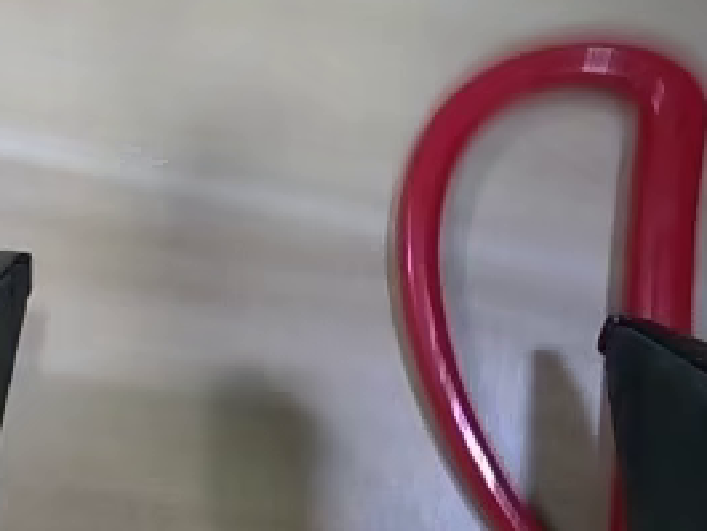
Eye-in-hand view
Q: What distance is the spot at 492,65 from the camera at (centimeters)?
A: 14.7 cm
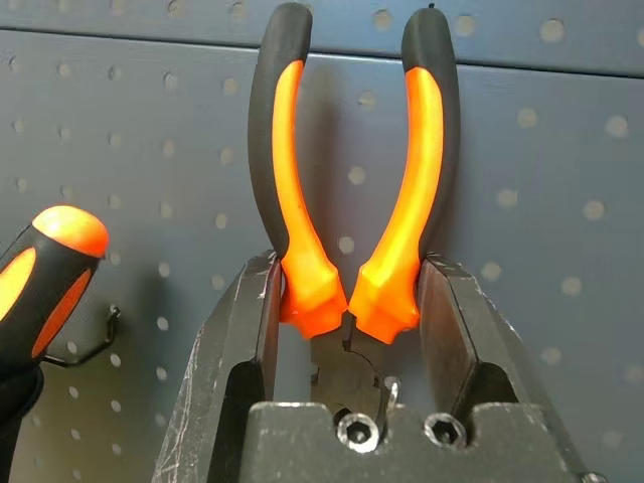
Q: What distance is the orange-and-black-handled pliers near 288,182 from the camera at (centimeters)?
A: 12.4 cm
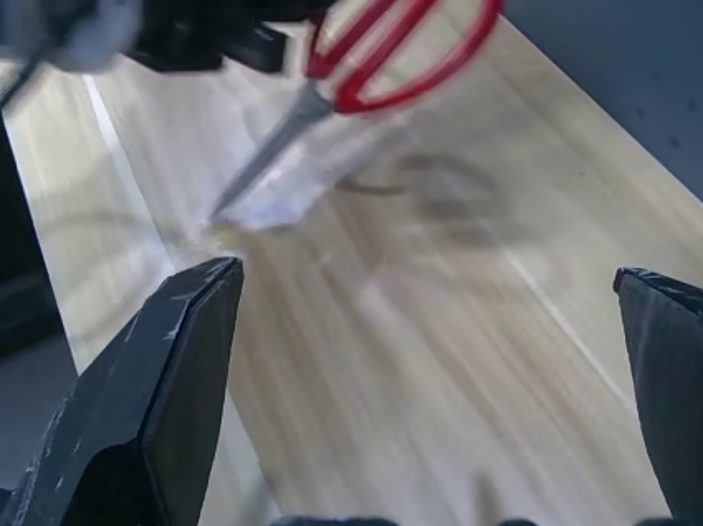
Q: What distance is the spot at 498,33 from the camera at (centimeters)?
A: 38.5 cm
